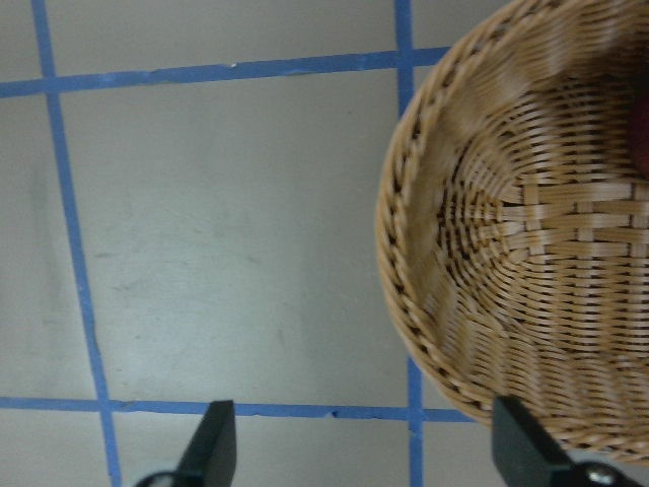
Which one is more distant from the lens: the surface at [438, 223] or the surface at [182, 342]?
Farther: the surface at [182, 342]
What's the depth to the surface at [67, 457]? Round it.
Roughly 38 cm from the viewpoint.
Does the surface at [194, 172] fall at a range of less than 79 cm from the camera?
yes
